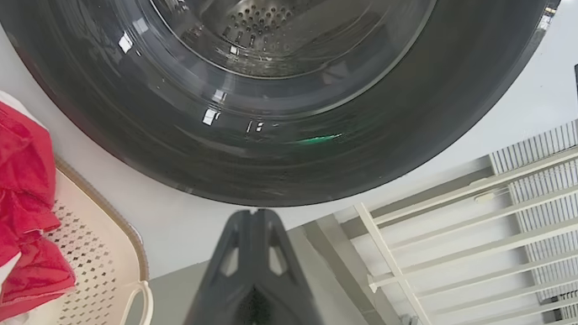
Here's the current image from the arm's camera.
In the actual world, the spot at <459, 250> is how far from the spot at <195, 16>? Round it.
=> Around 174cm.
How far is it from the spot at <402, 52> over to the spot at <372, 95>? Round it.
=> Estimated: 5cm.
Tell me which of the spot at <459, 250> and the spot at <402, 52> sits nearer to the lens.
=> The spot at <402, 52> is closer.
